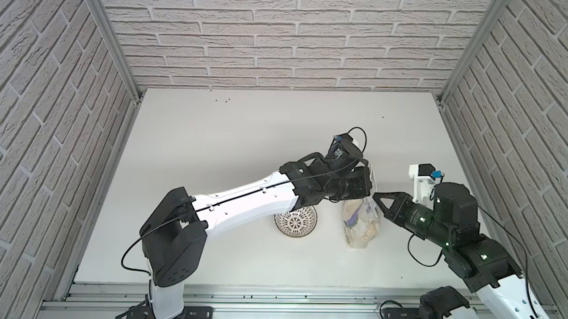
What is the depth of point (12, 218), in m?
0.676
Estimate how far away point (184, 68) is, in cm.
116.7
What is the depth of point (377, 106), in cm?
122.1
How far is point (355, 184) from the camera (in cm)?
68.8
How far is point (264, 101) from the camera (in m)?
1.219
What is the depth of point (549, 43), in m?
0.793
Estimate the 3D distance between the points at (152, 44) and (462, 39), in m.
1.037
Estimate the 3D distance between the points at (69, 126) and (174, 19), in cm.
43.7
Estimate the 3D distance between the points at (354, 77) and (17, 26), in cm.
98.6
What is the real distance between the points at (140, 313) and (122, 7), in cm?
85.1
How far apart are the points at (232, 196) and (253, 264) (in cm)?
42.3
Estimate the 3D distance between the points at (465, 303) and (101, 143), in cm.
105.4
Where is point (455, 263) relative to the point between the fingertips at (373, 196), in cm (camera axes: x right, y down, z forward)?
6.8, 6.4, -22.2
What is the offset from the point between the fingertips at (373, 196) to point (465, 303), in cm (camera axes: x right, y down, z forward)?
14.8, 19.0, -11.4
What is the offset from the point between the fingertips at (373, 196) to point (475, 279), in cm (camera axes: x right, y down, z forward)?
8.8, 8.1, -24.3
